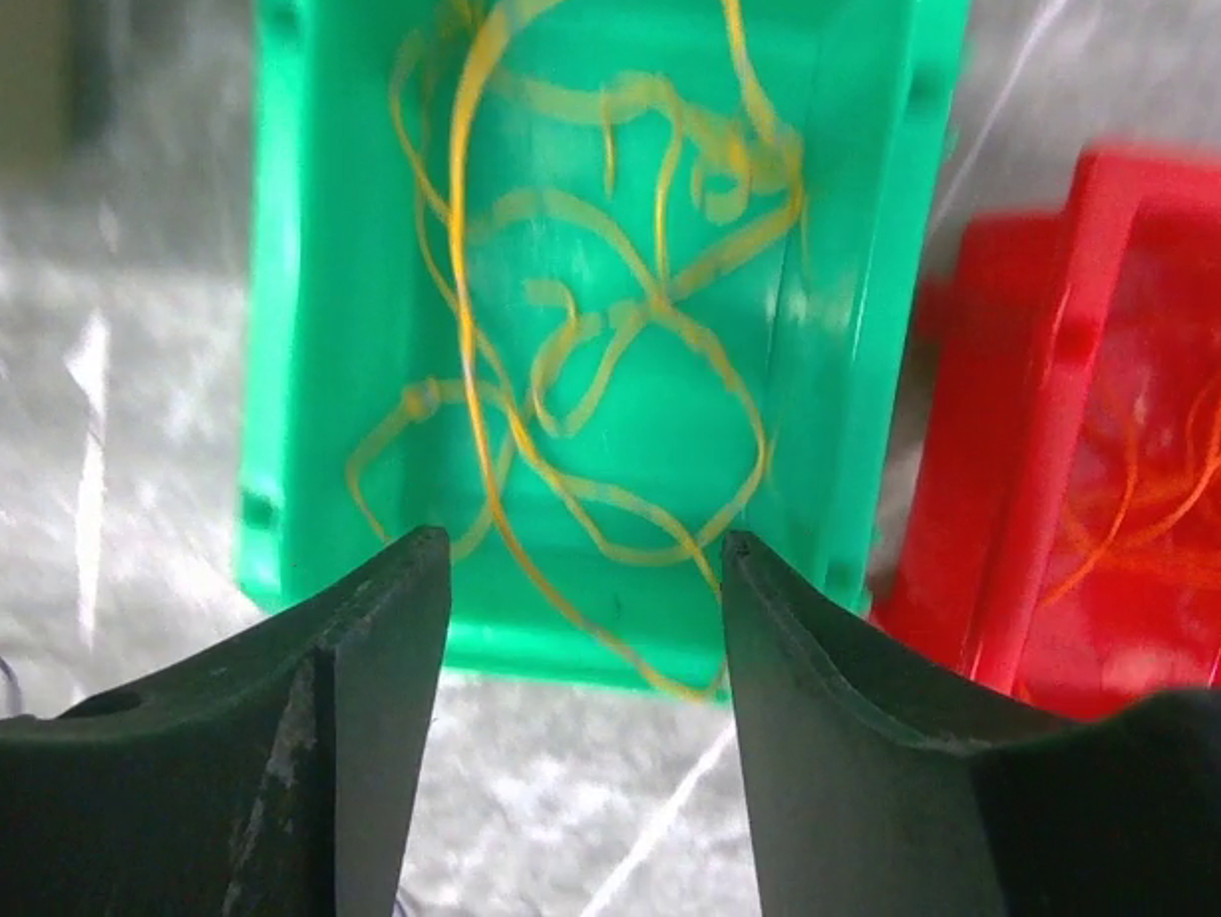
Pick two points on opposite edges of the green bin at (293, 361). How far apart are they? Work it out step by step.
Real size ≈ 12.1 cm
Opposite edges: (246, 313), (908, 335)
Size in the image = √((908 - 246)² + (335 - 313)²) = 662 px
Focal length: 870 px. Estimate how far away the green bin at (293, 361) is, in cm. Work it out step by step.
Distance from the camera = focal length · real size / size in the image = 870 · 12.1 / 662 = 15.9 cm
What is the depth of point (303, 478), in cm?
16.8
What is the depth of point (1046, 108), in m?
0.222
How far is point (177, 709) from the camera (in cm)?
7.1
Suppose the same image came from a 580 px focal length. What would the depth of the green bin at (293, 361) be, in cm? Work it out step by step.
Distance from the camera = focal length · real size / size in the image = 580 · 12.1 / 662 = 10.6 cm
